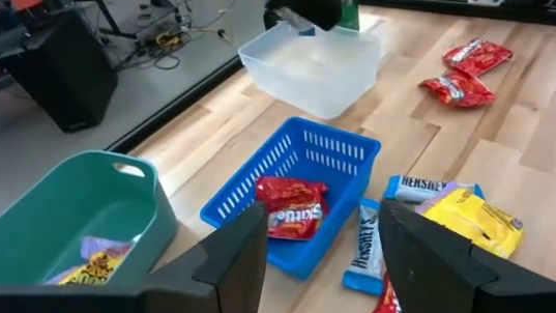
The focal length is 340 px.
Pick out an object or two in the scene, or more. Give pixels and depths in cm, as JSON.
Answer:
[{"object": "red candy", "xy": [290, 207], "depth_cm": 34.4}, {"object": "blue basket", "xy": [296, 174], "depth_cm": 38.6}]

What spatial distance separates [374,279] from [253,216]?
0.220 metres

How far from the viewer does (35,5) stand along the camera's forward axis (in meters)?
2.668

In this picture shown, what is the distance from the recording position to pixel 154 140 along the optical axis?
511 millimetres

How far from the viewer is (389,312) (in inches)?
9.87

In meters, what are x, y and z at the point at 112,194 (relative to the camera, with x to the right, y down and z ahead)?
(-0.200, 0.046, 0.414)

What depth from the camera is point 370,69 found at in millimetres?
449

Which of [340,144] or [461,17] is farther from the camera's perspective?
[461,17]

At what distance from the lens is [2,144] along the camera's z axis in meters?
2.424

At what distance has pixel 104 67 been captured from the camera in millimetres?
2570

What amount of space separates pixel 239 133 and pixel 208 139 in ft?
0.151

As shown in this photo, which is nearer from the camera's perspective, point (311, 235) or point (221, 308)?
point (221, 308)

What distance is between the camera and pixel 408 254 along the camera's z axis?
0.082 meters

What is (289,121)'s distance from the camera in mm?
374

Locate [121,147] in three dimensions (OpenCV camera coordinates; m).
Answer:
(-0.228, -0.013, 0.499)

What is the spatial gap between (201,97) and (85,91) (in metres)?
2.066

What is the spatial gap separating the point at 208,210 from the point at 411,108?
0.939 ft

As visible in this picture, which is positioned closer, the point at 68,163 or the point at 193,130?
the point at 68,163
